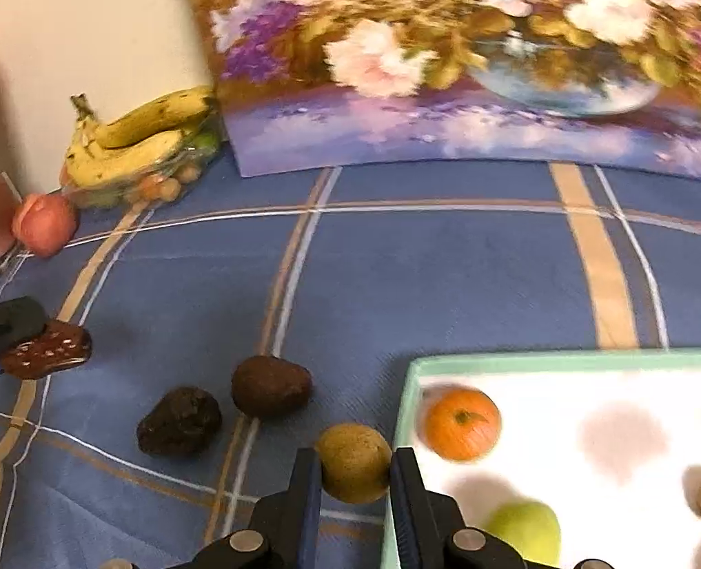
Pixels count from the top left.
Is distance camera to pixel x=506, y=100 smaller than 10 centimetres? True or false? False.
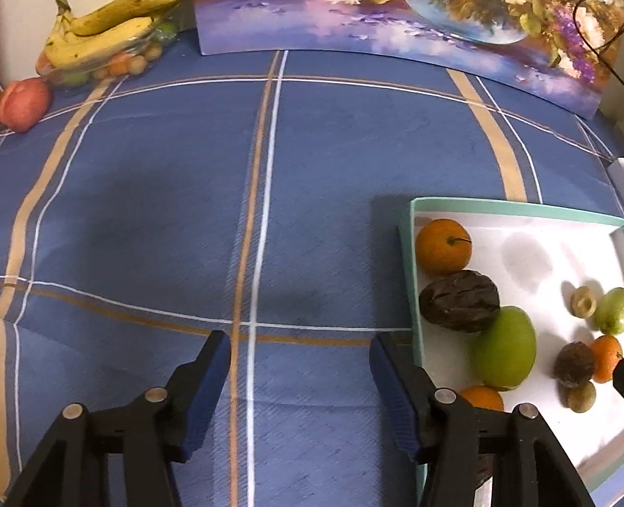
Is distance camera to pixel x=346, y=456 smaller than 10 centimetres? True or false? False.
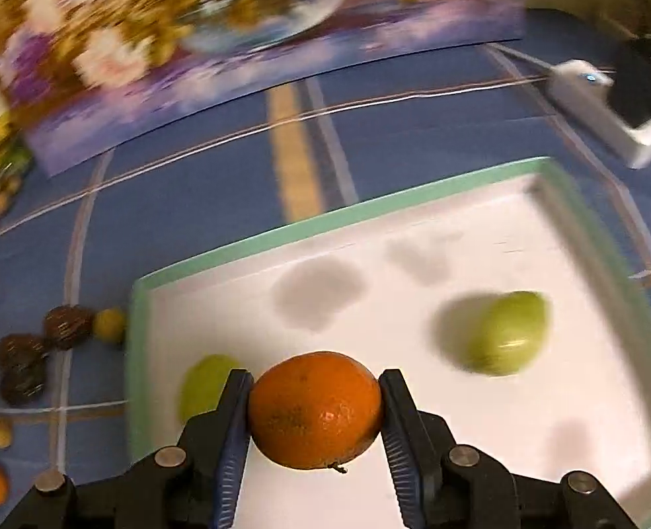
Is distance camera to pixel x=21, y=367 smaller than 10 centimetres? True or false? False.
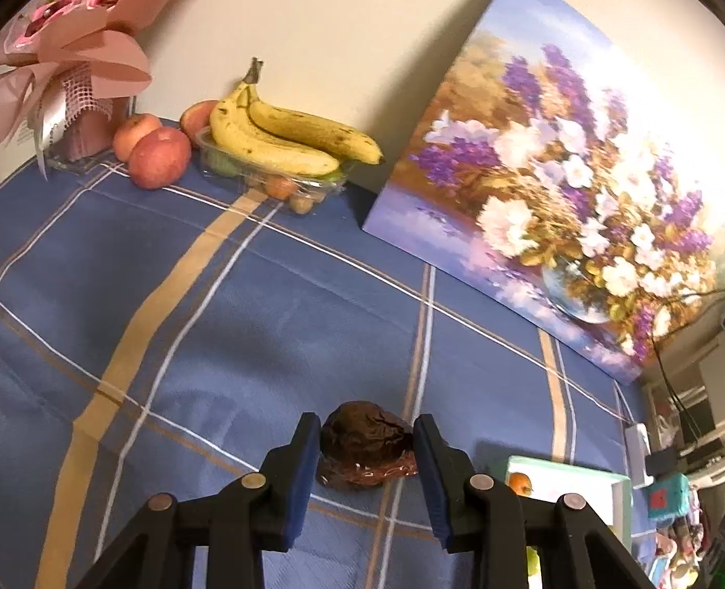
Is distance camera to pixel x=332, y=214 smaller than 20 centimetres? True or false? False.
